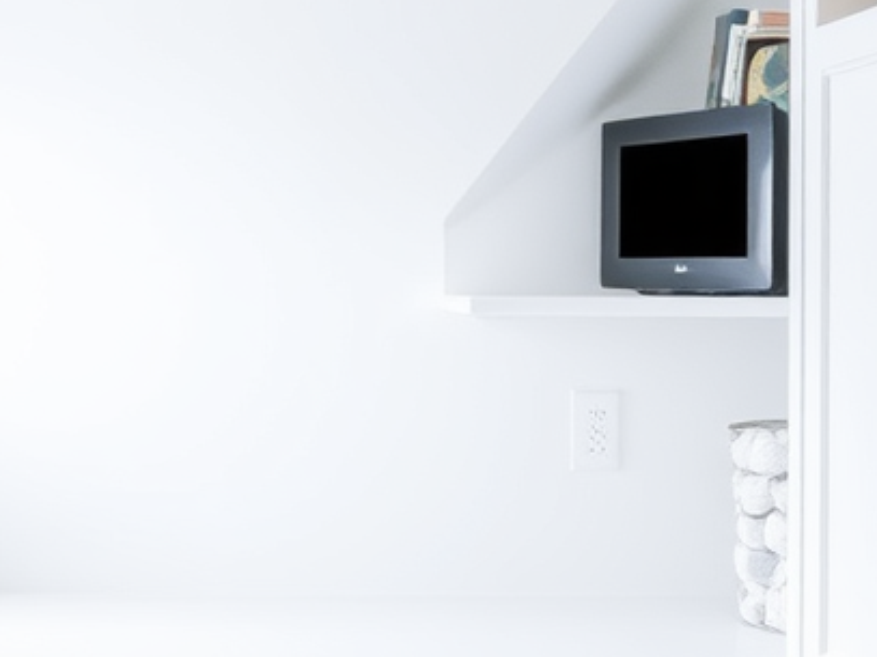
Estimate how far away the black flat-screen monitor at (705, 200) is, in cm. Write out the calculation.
Edge pixels: (697, 110), (697, 296)
True size: about 27.3 cm
Size in the image = 296 - 110 = 186 px
Focal length: about 1880 px
Depth = focal length * true size / size in the image = 1880 * 27.3 / 186 = 275.9 cm
